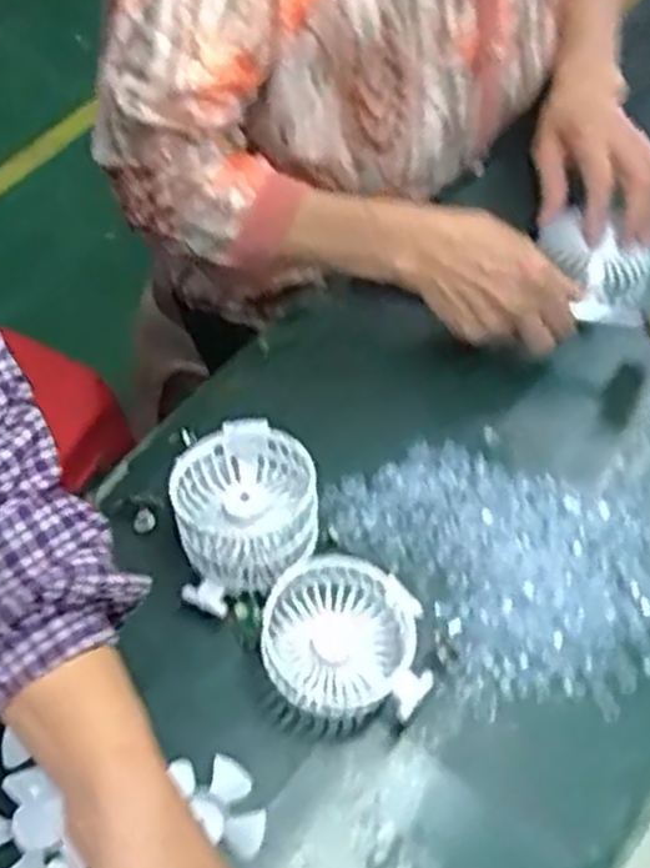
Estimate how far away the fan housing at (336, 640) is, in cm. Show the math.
Endpoints: (258, 640), (419, 640)
Real span ≈ 9.8 cm
Span in pixels = 419 − 258 = 161 px
Focal length ≈ 960 px
Distance = focal length × real span / span in pixels = 960 × 9.8 / 161 = 58.4 cm
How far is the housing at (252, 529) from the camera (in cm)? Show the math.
Endpoints: (223, 424), (223, 613)
Real span ≈ 12.2 cm
Span in pixels = 613 − 424 = 189 px
Distance = focal length × real span / span in pixels = 960 × 12.2 / 189 = 62.0 cm
